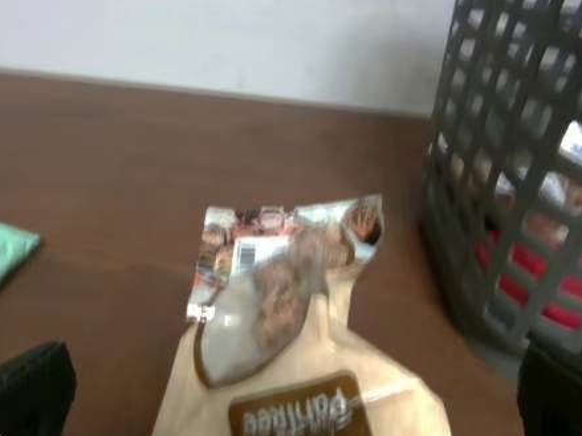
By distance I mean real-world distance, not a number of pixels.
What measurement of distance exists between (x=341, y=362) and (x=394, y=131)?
1.326ft

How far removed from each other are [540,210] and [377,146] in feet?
1.071

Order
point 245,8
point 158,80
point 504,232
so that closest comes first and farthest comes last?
point 504,232, point 245,8, point 158,80

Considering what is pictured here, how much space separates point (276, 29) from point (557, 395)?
1.809 feet

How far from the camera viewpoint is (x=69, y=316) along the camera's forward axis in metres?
0.282

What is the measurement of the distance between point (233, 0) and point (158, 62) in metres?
0.133

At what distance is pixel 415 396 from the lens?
21.6 centimetres

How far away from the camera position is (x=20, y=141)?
0.438m

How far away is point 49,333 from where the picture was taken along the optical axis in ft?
0.882

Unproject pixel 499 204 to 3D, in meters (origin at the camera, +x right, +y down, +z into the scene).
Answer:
(0.117, -0.008, 0.246)

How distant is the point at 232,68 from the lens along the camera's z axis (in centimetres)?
57.6

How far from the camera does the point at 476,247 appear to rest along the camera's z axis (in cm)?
28.4

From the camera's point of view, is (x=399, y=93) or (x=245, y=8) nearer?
(x=245, y=8)

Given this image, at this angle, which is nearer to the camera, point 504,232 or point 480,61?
point 504,232

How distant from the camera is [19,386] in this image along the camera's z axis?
0.073m

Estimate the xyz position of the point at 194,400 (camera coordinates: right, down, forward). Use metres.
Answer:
(-0.055, 0.103, 0.241)

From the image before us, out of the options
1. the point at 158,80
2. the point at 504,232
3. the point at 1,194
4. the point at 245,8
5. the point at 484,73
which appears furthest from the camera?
the point at 158,80

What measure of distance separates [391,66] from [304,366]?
46.5 cm

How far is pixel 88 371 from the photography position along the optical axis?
9.2 cm

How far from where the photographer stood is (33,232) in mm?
337

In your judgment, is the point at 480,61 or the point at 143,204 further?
the point at 143,204

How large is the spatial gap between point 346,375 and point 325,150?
325 mm

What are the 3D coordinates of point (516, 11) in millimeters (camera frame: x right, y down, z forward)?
(116, -107, 223)
